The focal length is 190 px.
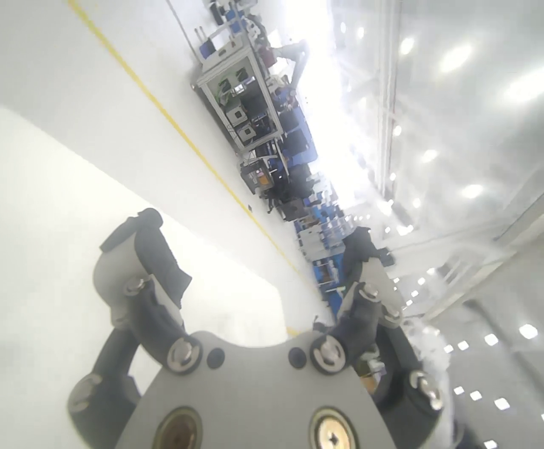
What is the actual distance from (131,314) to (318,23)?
7217 mm

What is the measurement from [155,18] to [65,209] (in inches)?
135.09

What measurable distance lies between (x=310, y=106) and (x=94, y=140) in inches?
233.35

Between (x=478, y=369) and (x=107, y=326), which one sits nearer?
(x=107, y=326)

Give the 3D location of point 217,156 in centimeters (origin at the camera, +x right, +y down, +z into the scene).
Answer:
(-61.2, -91.9, 262.4)

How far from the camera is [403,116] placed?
523.3 cm

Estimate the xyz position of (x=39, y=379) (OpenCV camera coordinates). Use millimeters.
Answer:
(-222, 156, 189)

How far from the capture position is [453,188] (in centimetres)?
474.3

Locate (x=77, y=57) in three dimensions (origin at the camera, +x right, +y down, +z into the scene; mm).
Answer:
(-1160, -1042, 1192)

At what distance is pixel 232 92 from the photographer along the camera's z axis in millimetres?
2882

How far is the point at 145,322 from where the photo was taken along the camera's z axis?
0.07 meters

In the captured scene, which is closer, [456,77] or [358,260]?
[358,260]

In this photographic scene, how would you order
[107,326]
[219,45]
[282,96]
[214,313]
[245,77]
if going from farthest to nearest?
[219,45] → [282,96] → [245,77] → [214,313] → [107,326]

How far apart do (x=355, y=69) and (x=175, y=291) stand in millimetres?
7593

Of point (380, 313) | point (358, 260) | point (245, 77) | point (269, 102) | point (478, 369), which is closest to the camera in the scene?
point (380, 313)

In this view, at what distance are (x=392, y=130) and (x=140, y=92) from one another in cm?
663.8

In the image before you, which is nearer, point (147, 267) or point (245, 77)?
point (147, 267)

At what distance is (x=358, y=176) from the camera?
635.5cm

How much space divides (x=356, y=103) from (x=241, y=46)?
4.67 meters

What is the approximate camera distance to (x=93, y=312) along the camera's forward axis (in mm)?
248

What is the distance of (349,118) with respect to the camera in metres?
5.91

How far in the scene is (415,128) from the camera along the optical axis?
5.05 m

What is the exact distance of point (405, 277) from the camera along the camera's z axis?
5664 mm
